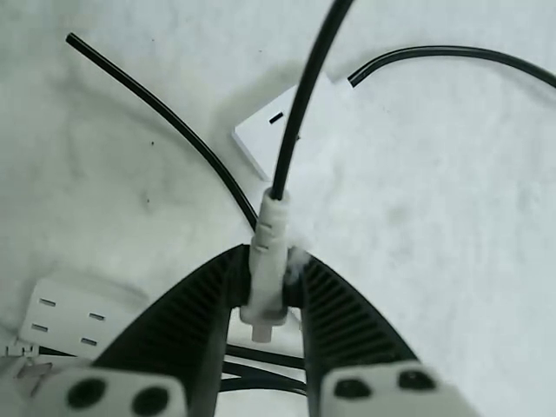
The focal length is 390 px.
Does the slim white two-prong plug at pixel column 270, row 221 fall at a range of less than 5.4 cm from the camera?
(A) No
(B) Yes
A
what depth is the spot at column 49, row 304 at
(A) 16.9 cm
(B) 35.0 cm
A
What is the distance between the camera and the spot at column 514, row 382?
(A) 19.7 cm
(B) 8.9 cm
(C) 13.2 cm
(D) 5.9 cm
A
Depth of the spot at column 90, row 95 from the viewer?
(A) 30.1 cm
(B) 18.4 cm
B
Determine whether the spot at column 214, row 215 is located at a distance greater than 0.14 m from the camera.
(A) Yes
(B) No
A
